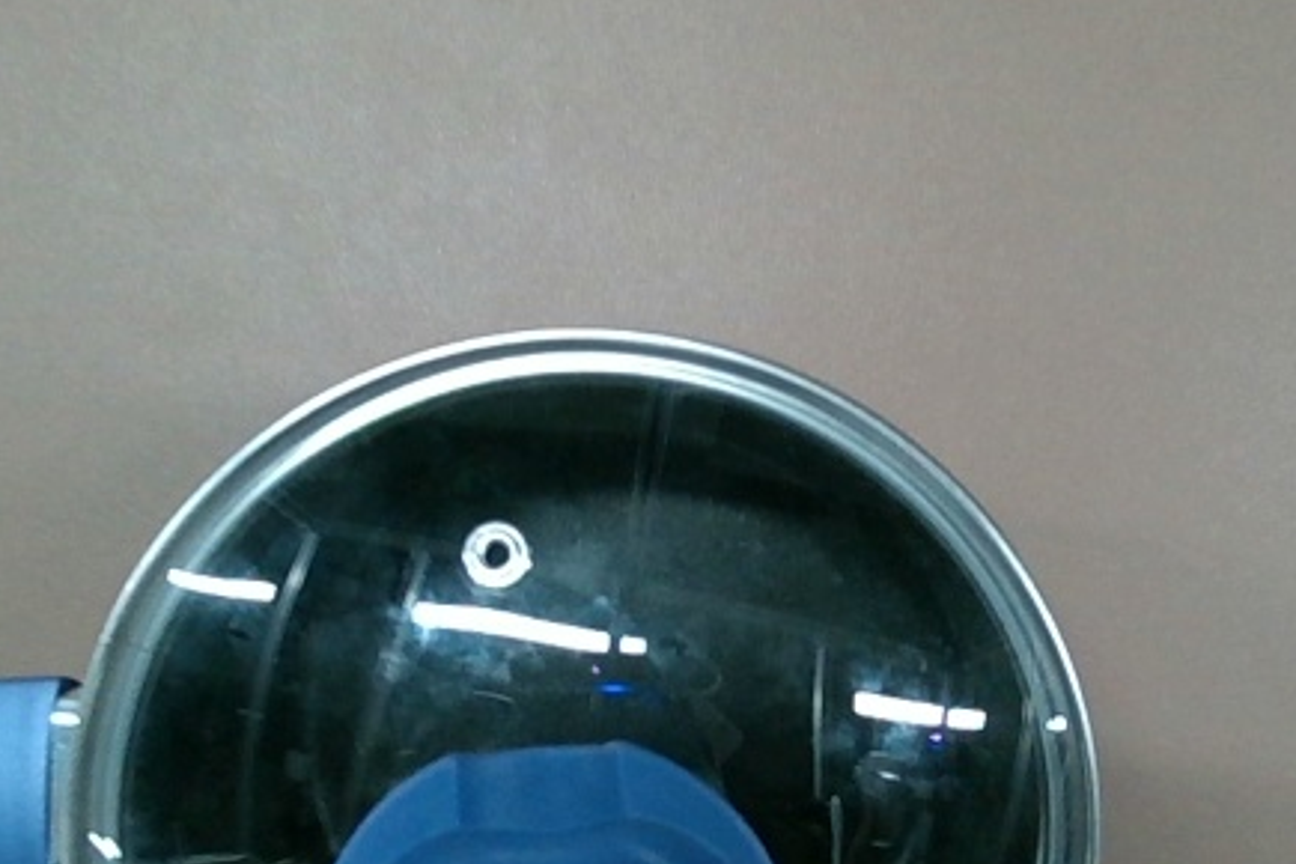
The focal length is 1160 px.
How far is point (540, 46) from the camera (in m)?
0.260
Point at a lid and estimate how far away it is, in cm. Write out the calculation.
Location: (558, 648)
Endpoints: (60, 808), (1094, 819)
Size in the image = √((1094 − 60)² + (819 − 808)²) = 1034 px
Real size ≈ 15.4 cm
Depth = focal length × real size ÷ size in the image = 1160 × 15.4 ÷ 1034 = 17.3 cm
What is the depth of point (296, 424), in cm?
16.5
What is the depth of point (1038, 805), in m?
0.173
